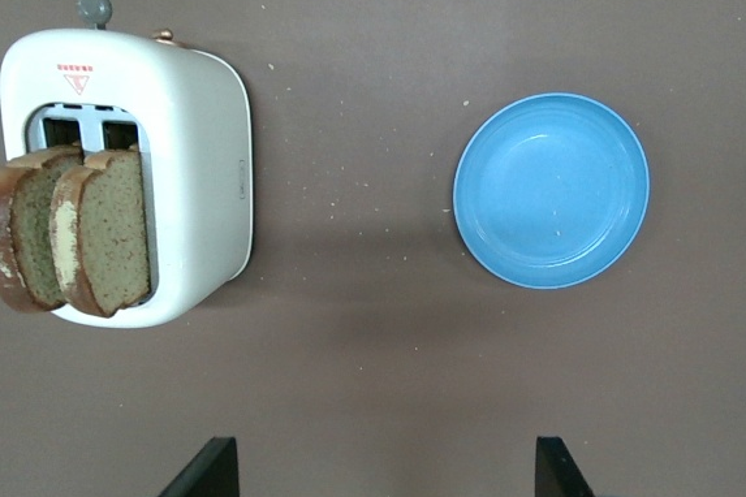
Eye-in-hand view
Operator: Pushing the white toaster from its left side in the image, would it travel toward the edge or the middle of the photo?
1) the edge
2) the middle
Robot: 2)
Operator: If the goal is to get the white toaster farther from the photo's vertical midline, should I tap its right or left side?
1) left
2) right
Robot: 2)
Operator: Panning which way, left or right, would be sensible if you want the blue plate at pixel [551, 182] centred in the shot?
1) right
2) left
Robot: 1)
